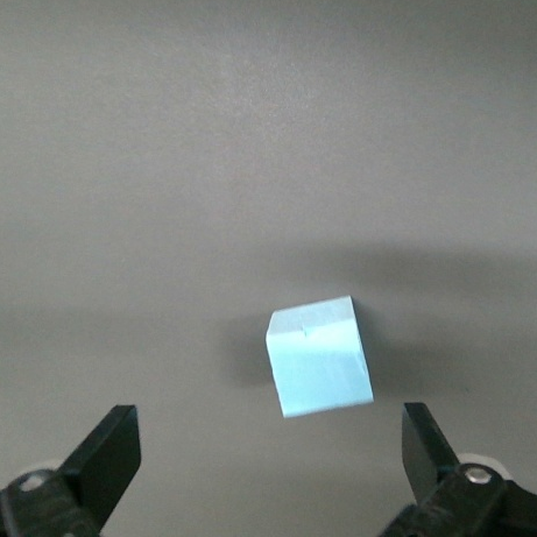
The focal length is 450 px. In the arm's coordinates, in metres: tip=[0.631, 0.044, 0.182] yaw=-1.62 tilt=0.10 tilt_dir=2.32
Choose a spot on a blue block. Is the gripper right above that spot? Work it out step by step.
Blue block: at (313, 344)
Where the gripper would land: (299, 324)
Error right in the picture ≈ 0.009 m
Error up in the picture ≈ -0.010 m
Picture right, in the arm's axes = (cos(yaw), sin(yaw)) = (cos(-1.62), sin(-1.62)) = (-0.049, -0.999)
Picture up, in the arm's axes = (-sin(yaw), cos(yaw)) = (0.999, -0.049)
Move = error right · picture right + error up · picture up = 0.009 · (-0.049, -0.999) + (-0.010) · (0.999, -0.049) = (-0.010, -0.009) m
Target = tip + move = (0.631, 0.044) + (-0.010, -0.009) = (0.621, 0.035) m
Distance to move = √((-0.010)² + (-0.009)²) = 0.013 m
Lined up (within 0.02 m)? 0.013 < 0.02, so yes
